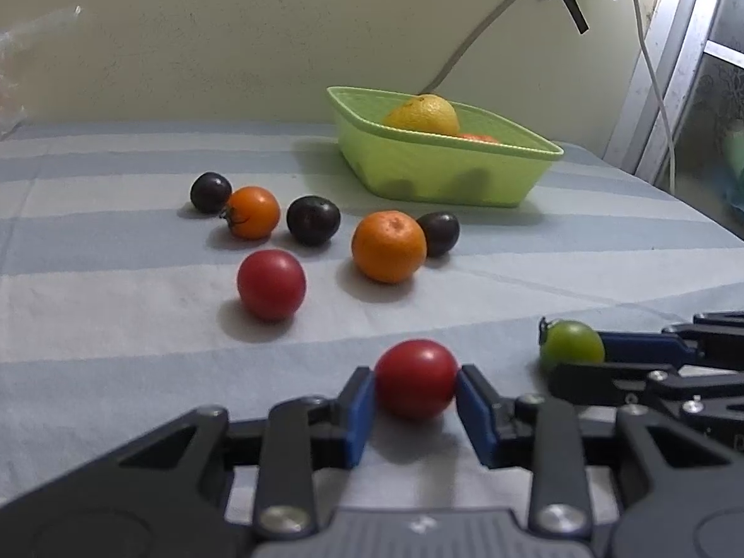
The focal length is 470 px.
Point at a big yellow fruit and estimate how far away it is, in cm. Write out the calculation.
Position in the image: (423, 113)
Endpoints: (394, 109), (457, 117)
Apparent span = sqrt((457 - 394)**2 + (117 - 109)**2) = 64 px
Physical span ~ 5.1 cm
Distance = focal length * physical span / apparent span = 470 * 5.1 / 64 = 37.5 cm
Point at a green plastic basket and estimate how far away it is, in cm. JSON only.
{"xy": [399, 165], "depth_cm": 31.0}
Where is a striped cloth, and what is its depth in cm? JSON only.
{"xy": [72, 310], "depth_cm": 16.1}
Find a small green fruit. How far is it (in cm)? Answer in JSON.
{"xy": [567, 341], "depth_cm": 19.5}
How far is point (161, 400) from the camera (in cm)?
14.2
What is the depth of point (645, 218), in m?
0.45
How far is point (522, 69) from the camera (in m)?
0.60
